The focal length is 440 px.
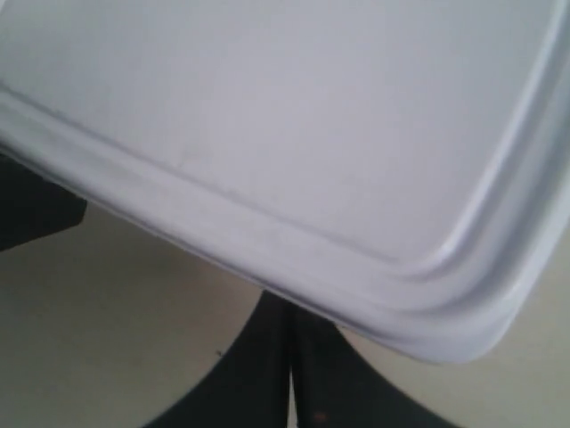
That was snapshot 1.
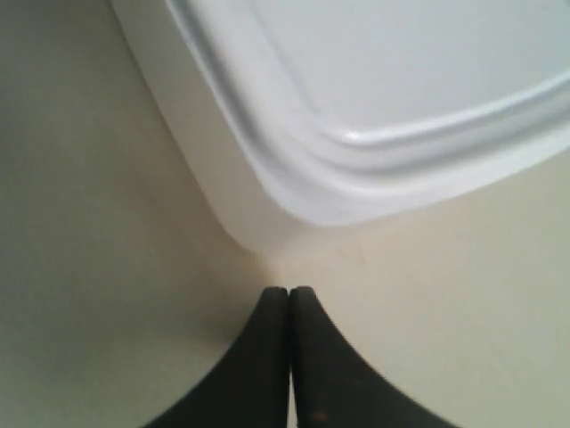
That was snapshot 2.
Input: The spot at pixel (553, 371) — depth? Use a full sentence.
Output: The distance from the camera to the spot at pixel (553, 371) is 16.2 cm.
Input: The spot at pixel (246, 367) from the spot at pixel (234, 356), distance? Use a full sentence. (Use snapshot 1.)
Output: Between the spot at pixel (246, 367) and the spot at pixel (234, 356), the distance is 0.5 cm.
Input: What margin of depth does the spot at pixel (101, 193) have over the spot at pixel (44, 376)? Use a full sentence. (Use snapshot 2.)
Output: The front-to-back separation from the spot at pixel (44, 376) back to the spot at pixel (101, 193) is 2.3 cm.
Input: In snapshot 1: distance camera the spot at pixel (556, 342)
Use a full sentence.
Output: The camera is separated from the spot at pixel (556, 342) by 13.6 cm.
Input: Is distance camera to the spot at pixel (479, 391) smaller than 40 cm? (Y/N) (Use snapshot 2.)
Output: Y.
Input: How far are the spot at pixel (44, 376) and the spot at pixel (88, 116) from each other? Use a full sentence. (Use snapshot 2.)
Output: The real-world distance between the spot at pixel (44, 376) and the spot at pixel (88, 116) is approximately 8.1 cm.
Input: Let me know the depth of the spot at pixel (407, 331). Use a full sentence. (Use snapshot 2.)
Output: The scene depth at the spot at pixel (407, 331) is 15.1 cm.
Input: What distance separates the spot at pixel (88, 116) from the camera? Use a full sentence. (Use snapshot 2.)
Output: In camera coordinates, the spot at pixel (88, 116) has a depth of 14.8 cm.
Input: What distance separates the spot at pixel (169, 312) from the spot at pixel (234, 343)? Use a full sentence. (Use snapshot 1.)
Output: The distance separating the spot at pixel (169, 312) and the spot at pixel (234, 343) is roughly 9.7 cm.
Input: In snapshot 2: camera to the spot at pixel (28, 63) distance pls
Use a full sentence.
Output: The camera is separated from the spot at pixel (28, 63) by 14.9 cm.
